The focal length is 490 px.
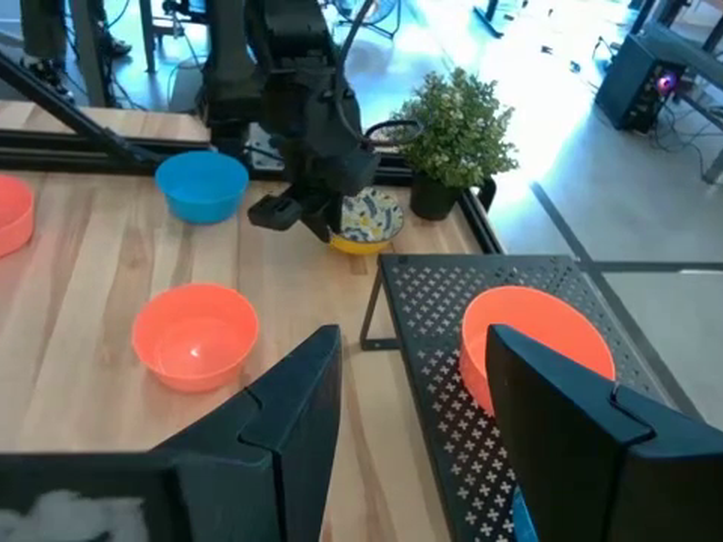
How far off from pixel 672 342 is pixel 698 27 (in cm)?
284.0

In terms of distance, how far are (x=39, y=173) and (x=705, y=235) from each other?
9.941 ft

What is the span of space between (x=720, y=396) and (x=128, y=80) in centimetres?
312.3

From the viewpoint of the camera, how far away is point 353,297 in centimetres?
61.8

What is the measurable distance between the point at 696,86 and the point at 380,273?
4201 mm

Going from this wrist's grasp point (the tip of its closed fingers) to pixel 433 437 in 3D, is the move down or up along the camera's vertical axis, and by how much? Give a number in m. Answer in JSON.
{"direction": "down", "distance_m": 0.101}

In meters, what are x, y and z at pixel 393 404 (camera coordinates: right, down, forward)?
(0.035, 0.141, 0.519)

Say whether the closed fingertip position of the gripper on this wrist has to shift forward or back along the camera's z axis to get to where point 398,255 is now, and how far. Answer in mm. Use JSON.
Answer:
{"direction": "forward", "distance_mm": 372}

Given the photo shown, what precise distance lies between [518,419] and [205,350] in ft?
1.570

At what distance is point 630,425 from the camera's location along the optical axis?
0.203ft

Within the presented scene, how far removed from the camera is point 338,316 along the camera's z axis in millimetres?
591

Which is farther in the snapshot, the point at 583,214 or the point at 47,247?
the point at 583,214

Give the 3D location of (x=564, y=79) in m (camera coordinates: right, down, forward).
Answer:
(1.683, -1.594, 3.984)

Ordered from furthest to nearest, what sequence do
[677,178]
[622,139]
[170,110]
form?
[622,139] → [677,178] → [170,110]

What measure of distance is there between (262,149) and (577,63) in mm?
4308

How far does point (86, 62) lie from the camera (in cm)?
153.1

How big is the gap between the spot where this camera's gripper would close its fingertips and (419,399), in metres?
0.274

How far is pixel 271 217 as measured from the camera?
52.3 cm

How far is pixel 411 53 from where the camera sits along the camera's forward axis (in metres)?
3.714

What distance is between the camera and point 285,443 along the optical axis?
0.062 metres

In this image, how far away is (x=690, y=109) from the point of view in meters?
3.750

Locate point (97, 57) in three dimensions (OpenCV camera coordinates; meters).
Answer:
(-0.821, -0.663, 1.538)

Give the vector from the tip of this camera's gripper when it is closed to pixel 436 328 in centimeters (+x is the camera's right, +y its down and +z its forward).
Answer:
(5.0, 3.2, 31.3)

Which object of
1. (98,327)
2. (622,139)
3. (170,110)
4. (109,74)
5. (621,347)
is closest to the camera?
(621,347)

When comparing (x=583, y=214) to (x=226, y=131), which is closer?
(x=226, y=131)

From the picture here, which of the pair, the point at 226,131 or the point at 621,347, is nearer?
the point at 621,347

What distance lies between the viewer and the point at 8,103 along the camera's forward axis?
30.69 inches
